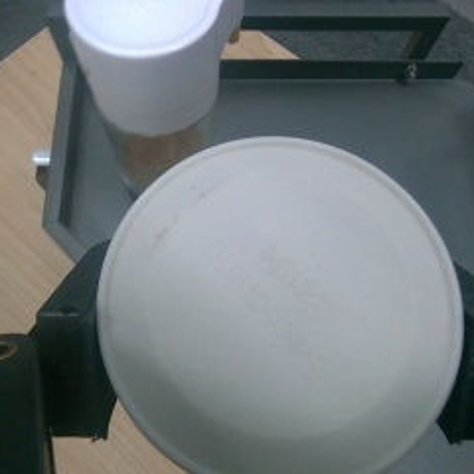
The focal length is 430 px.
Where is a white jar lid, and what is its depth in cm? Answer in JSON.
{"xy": [281, 303], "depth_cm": 7.7}
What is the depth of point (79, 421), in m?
0.08
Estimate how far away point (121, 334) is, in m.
0.07
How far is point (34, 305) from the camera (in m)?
0.42
